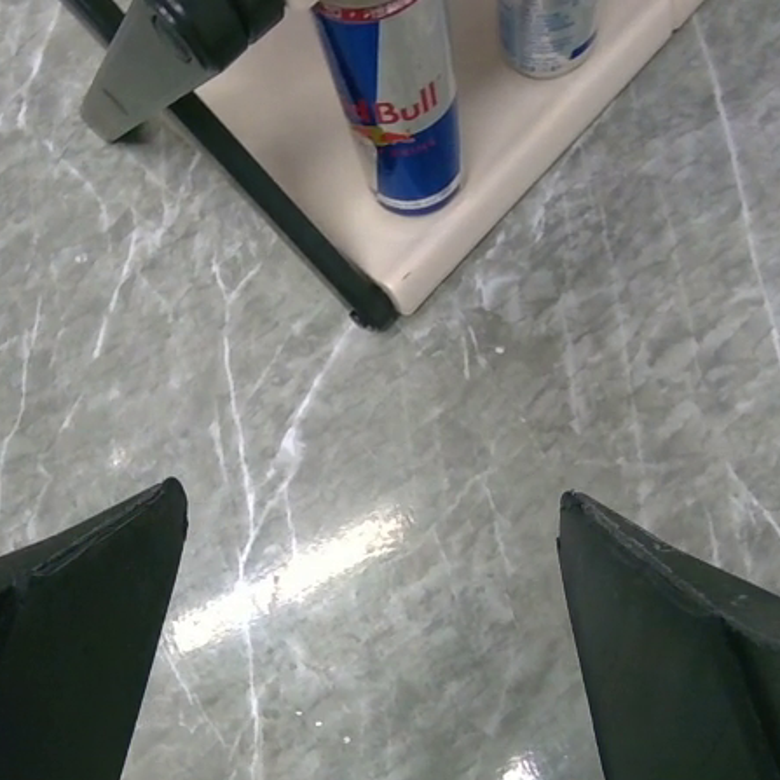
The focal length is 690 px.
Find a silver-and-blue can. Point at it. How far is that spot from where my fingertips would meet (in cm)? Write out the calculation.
Where the fingertips would meet: at (370, 504), depth ≈ 14.9 cm
Silver-and-blue can: at (390, 56), depth ≈ 25.5 cm
Forward = object depth - fingertip depth = 25.5 - 14.9 = 10.6 cm
Right of the fingertips ≈ 0.3 cm
Down from the fingertips ≈ -15.5 cm
Total distance = sqrt(forward^2 + right^2 + down^2) = sqrt(10.6^2 + 0.3^2 + (-15.5)^2) = 18.8 cm
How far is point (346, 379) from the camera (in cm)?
37.0
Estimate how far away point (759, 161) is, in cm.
37.0
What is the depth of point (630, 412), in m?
0.35
